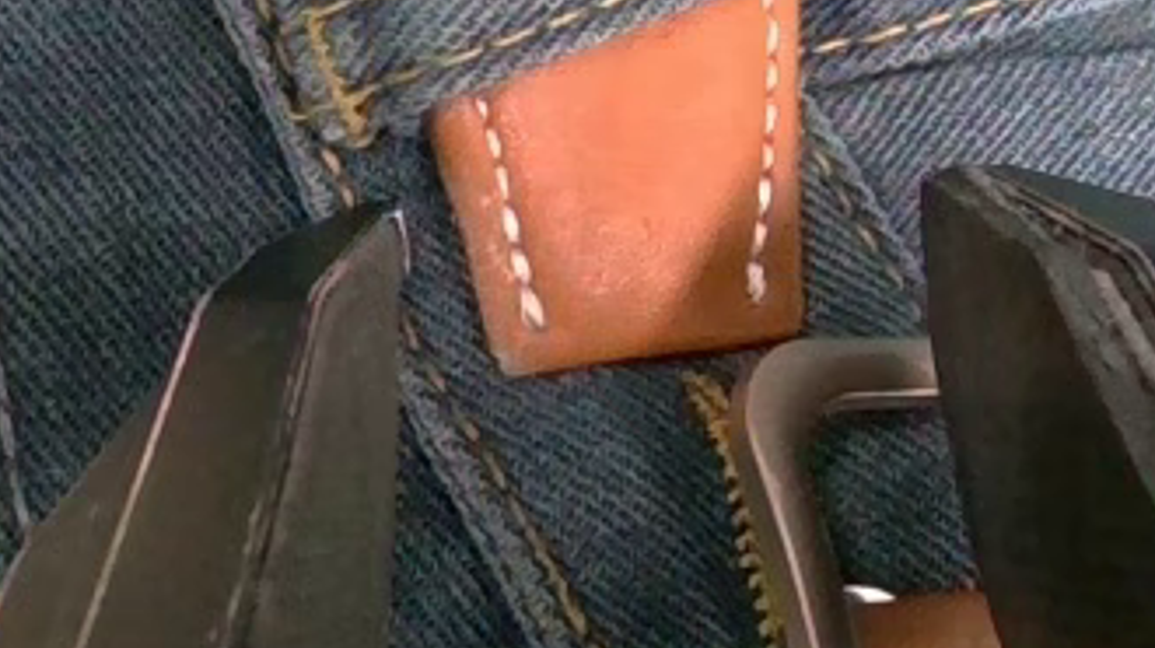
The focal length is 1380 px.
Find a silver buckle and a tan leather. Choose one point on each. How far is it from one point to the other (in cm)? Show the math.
Silver buckle: pixel (768, 443), depth: about 9.0 cm
Tan leather: pixel (628, 187), depth: about 9.9 cm
Offset across the image: about 1.9 cm
Depth offset = 9.9 - 9.0 = 0.9 cm
Distance = sqrt(offset across the image^2 + depth offset^2) = sqrt(1.9^2 + 0.9^2) = 2.1 cm
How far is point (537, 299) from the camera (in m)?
0.098
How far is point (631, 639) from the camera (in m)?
0.093
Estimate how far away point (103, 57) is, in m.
0.101
